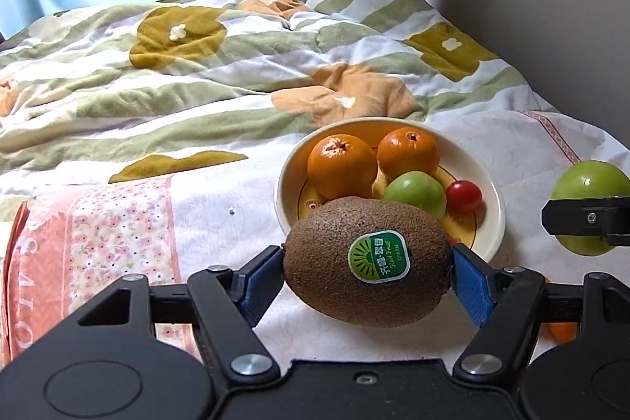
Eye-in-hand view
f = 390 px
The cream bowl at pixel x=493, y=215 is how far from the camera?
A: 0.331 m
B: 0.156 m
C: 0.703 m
A
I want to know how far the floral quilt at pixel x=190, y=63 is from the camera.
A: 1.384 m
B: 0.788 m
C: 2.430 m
B
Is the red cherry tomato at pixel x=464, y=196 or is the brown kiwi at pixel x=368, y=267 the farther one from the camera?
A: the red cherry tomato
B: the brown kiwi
A
